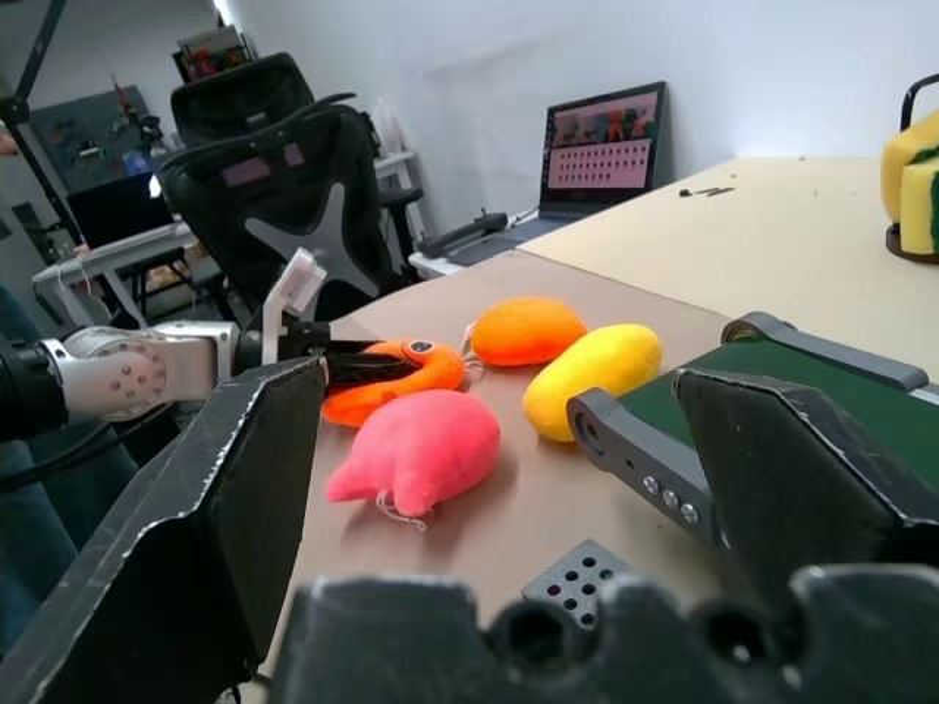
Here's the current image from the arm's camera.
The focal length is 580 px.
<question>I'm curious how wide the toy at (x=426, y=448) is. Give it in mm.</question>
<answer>82 millimetres.</answer>
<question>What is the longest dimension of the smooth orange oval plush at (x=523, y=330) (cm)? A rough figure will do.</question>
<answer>9 centimetres.</answer>
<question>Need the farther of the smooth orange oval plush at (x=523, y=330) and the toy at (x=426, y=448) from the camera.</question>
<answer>The smooth orange oval plush.</answer>
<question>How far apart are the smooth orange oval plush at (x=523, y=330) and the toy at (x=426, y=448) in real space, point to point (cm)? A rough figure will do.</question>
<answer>16 centimetres.</answer>
